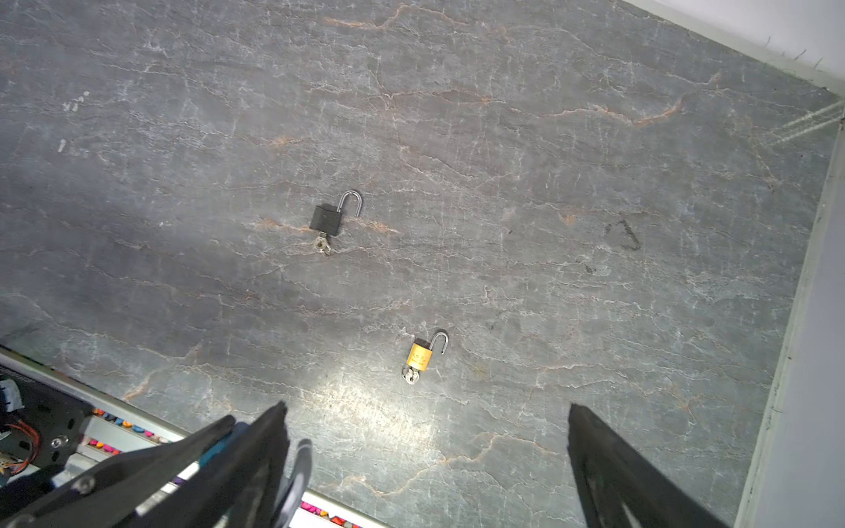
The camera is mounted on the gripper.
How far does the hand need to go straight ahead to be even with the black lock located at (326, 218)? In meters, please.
0.281m
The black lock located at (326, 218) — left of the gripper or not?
Yes
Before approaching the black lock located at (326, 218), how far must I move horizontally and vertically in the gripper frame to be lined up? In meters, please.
Left 0.119m and down 0.039m
